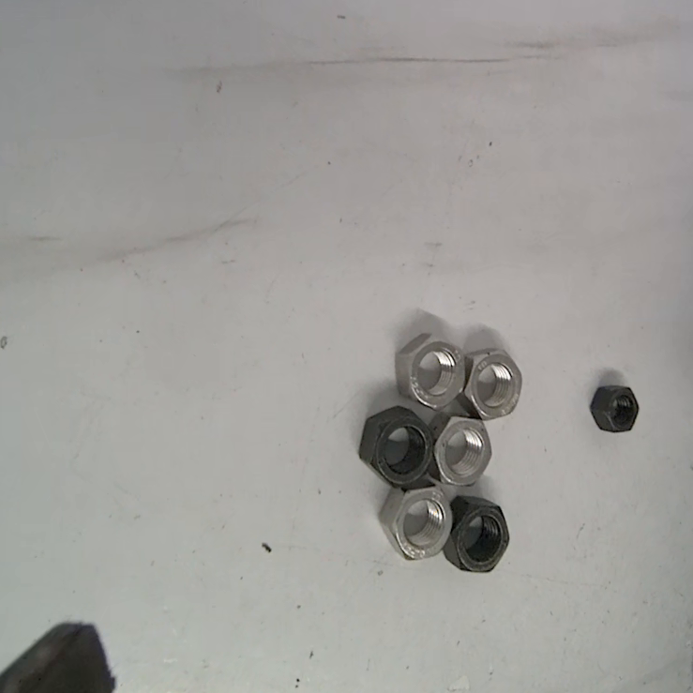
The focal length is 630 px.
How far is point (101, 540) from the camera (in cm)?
19.2
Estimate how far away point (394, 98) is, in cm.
23.7
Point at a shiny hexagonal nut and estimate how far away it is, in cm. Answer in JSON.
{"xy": [429, 364], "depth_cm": 24.0}
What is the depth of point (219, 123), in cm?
20.9
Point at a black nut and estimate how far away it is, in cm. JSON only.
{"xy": [397, 438], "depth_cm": 23.3}
